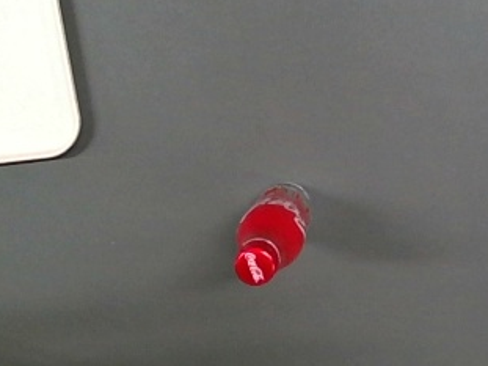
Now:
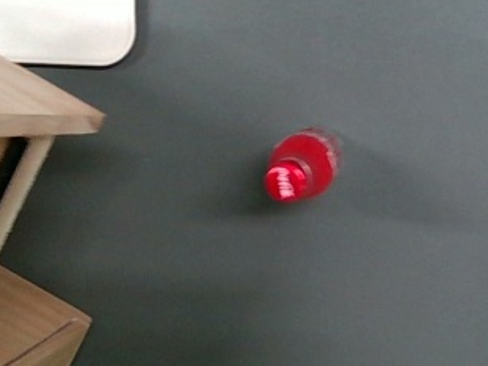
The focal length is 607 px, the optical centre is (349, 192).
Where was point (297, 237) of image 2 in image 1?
[279, 296]
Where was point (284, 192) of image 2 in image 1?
[256, 276]
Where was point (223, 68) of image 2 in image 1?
[176, 139]
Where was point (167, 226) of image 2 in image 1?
[145, 306]
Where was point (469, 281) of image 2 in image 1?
[458, 311]
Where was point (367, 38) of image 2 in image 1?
[317, 87]
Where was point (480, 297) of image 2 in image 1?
[471, 324]
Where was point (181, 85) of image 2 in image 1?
[136, 163]
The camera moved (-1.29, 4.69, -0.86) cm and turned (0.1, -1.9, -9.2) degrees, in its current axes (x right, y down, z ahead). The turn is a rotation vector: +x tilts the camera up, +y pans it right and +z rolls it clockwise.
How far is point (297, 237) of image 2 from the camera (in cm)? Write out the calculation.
In image 1: (279, 296)
Lens distortion: small
Without the rotation = (279, 296) rotated by (-0.1, 1.9, 9.2) degrees = (283, 286)
Parallax in y = 286 - 237 = 49 px
Pixels from centre = 286 - 192 = 94 px
Depth = (focal length * move down - pixels from centre * move ahead) / parallax = (607 * 4.69 - 94 * (-0.86)) / 49 = (2846.83 - (-80.84)) / 49 = 2927.67 / 49 = 59.7 cm
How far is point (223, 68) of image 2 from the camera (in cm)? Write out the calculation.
In image 1: (176, 139)
Lens distortion: small
Without the rotation = (176, 139) rotated by (-0.1, 1.9, 9.2) degrees = (208, 115)
Parallax in y = 115 - 68 = 47 px
Pixels from centre = 115 - 192 = -77 px
Depth = (focal length * move down - pixels from centre * move ahead) / parallax = (607 * 4.69 - (-77) * (-0.86)) / 47 = (2846.83 - 66.22) / 47 = 2780.61 / 47 = 59.2 cm
